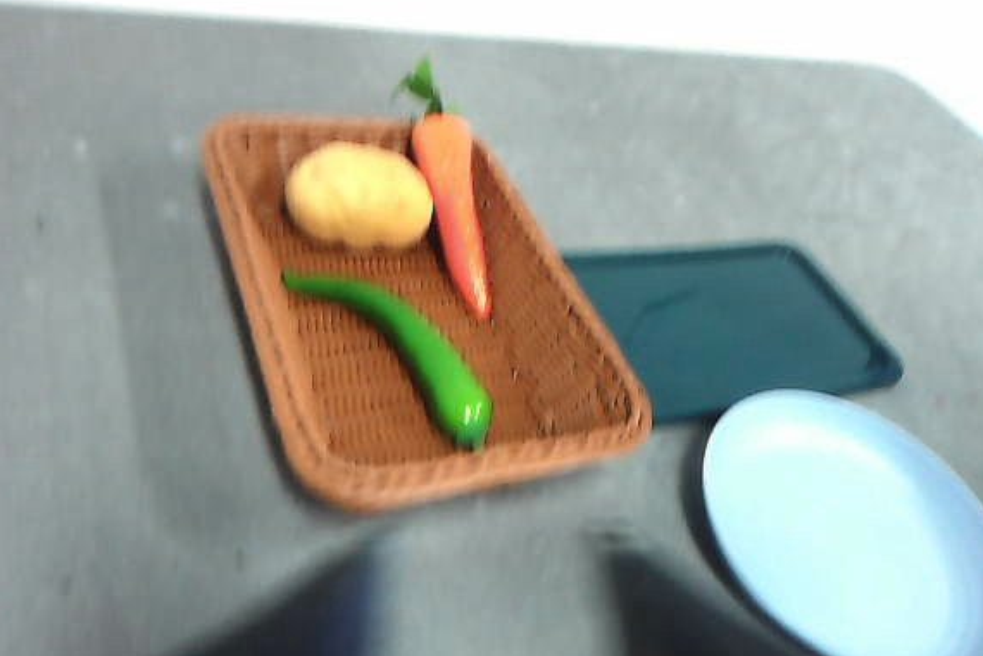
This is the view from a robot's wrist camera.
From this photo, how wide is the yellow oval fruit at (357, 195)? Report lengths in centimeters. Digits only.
6.5
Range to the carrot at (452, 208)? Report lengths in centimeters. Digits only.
50.9
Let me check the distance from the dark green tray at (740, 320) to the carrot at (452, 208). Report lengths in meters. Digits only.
0.243
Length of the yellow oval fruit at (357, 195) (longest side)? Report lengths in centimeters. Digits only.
9.1
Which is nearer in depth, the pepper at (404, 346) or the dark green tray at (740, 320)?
pepper
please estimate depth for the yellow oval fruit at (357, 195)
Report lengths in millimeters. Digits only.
478
